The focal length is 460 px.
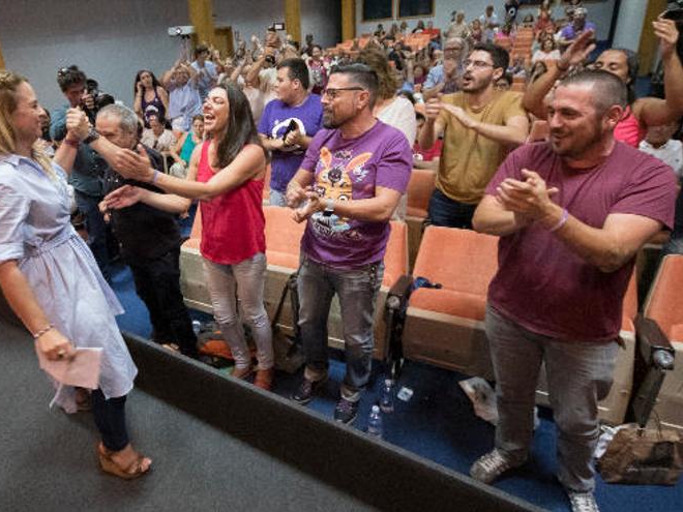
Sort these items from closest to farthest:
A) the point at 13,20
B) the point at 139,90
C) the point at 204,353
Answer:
the point at 204,353, the point at 139,90, the point at 13,20

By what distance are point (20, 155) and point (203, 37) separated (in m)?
10.2

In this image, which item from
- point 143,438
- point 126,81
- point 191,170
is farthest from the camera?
point 126,81

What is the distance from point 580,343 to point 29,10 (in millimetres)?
9046

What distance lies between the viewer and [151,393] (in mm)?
2154

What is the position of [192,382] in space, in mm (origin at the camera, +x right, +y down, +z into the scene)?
(-663, 562, 1999)

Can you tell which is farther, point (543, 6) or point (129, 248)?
point (543, 6)

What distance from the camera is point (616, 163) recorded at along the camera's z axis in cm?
143

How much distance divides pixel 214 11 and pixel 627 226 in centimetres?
1238

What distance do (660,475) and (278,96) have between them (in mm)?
2754

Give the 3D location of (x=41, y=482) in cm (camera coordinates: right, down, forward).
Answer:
(-117, 89, 172)

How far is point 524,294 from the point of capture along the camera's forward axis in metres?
1.61

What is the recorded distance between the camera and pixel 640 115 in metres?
2.63

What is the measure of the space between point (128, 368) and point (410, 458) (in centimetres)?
100

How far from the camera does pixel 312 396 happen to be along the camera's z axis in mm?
2422

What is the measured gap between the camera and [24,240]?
1314 millimetres

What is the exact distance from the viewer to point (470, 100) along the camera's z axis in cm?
259

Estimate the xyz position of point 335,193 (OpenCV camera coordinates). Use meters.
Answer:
(-0.03, -0.26, 1.93)

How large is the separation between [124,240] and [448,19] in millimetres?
18110

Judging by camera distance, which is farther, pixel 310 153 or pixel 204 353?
pixel 204 353

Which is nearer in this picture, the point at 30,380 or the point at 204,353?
the point at 30,380

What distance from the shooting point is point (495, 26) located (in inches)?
485

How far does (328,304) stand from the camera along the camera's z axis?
220cm
